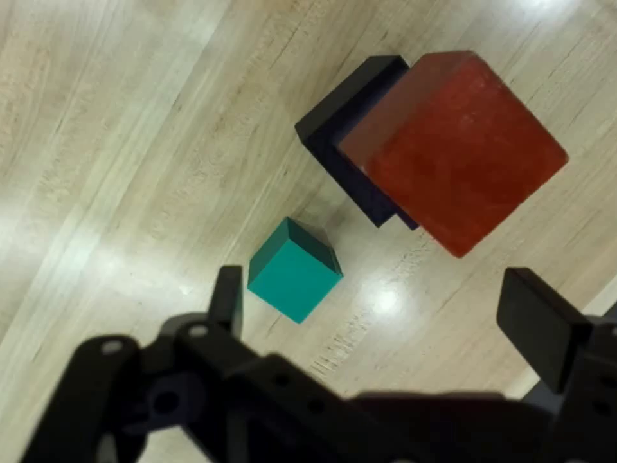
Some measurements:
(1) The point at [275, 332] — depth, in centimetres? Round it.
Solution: 37 cm
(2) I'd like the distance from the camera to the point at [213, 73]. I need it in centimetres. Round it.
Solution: 30 cm
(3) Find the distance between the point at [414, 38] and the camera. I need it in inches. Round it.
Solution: 12 in
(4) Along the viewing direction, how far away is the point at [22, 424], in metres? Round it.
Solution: 0.38 m
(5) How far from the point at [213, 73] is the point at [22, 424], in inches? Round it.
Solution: 13 in
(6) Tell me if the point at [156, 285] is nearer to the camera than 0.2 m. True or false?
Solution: false
